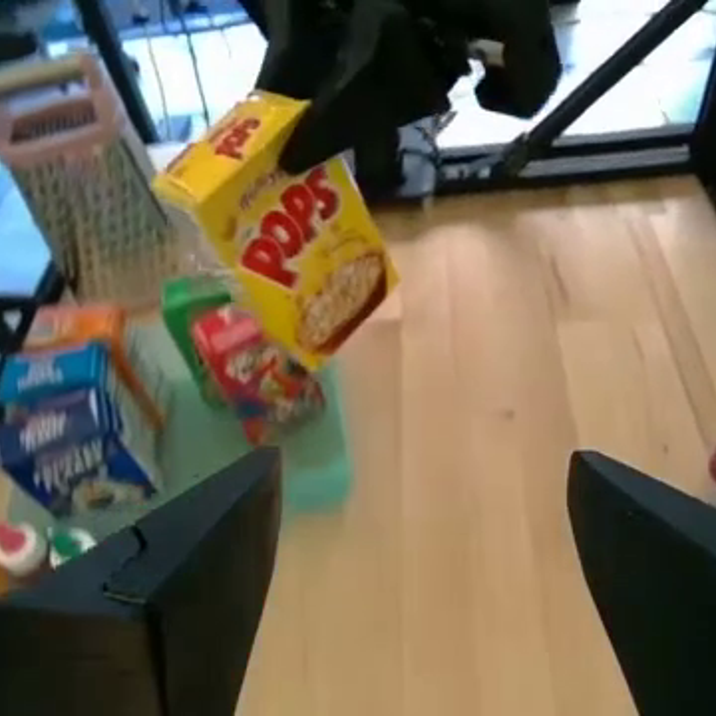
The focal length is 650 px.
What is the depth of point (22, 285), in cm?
210.7
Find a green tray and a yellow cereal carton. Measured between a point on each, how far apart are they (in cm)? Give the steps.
Green tray: at (205, 444), depth ≈ 56.2 cm
Yellow cereal carton: at (285, 225), depth ≈ 29.4 cm
Offset across the image ≈ 16.8 cm
Depth offset = 56.2 − 29.4 = 26.8 cm
Total distance = √(offset across the image² + depth offset²) = √(16.8² + 26.8²) = 31.6 cm
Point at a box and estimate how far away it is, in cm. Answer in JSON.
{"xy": [68, 448], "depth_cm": 43.4}
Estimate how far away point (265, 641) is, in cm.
44.6
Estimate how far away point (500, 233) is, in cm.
69.0
